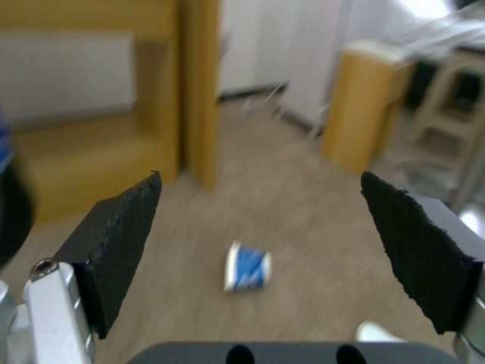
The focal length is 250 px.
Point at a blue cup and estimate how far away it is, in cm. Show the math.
Location: (248, 266)
Opposite edges: (225, 266), (270, 268)
Size in the image = √((270 − 225)² + (268 − 266)²) = 45 px
Physical size ≈ 12.4 cm
Distance from the camera = focal length × physical size / size in the image = 250 × 12.4 / 45 = 68.9 cm
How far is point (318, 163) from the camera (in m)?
1.235
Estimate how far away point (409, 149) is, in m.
1.471
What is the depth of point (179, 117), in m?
0.941
